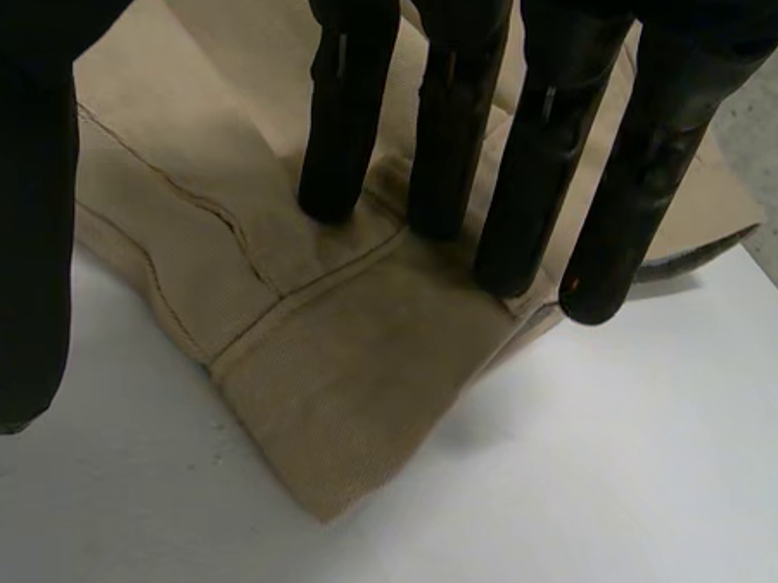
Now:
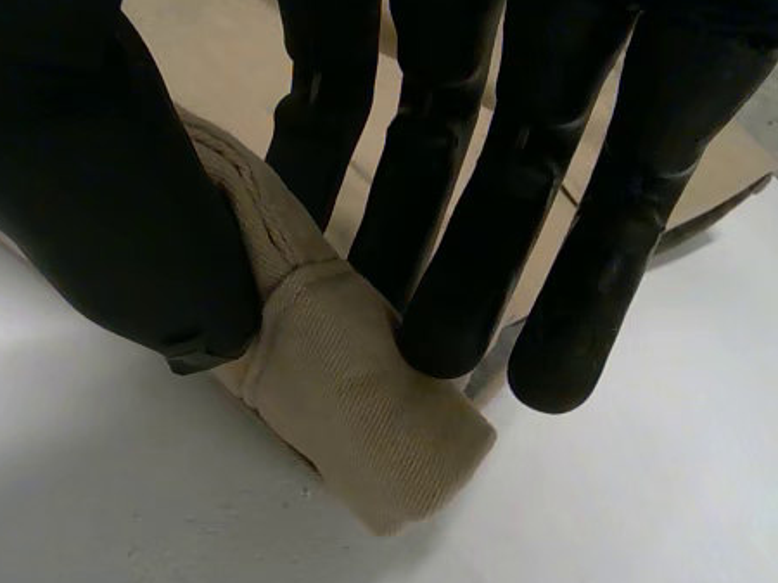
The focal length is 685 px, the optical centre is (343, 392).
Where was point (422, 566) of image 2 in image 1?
[336, 568]
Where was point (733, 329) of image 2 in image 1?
[714, 410]
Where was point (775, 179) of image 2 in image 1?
[774, 286]
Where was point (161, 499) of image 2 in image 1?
[52, 430]
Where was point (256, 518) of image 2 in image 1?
[157, 475]
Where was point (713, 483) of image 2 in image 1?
[670, 554]
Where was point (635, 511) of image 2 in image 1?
[583, 563]
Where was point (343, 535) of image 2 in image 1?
[252, 515]
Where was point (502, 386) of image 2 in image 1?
[462, 407]
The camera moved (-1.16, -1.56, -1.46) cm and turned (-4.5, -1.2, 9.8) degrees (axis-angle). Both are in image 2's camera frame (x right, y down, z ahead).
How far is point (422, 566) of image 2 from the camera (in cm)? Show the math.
Same point in image 1: (336, 568)
Lens distortion: small
Corrected for the turn = (336, 568) rotated by (4.5, 1.2, -9.8) degrees = (375, 509)
Shift in y = 509 - 566 = -57 px
Pixels from centre = 509 - 392 = 117 px
Depth = (focal length * move down - pixels from centre * move ahead) / shift = (685 * (-1.56) - 117 * (-1.46)) / (-57) = (-1068.6 - (-170.82)) / (-57) = -897.78 / (-57) = 15.8 cm
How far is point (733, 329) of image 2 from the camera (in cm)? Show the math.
Same point in image 1: (714, 410)
Lens distortion: small
Corrected for the turn = (714, 410) rotated by (4.5, 1.2, -9.8) degrees = (727, 291)
Shift in y = 291 - 329 = -38 px
Pixels from centre = 291 - 392 = -101 px
Depth = (focal length * move down - pixels from centre * move ahead) / shift = (685 * (-1.56) - (-101) * (-1.46)) / (-38) = (-1068.6 - 147.46) / (-38) = -1216.06 / (-38) = 32.0 cm
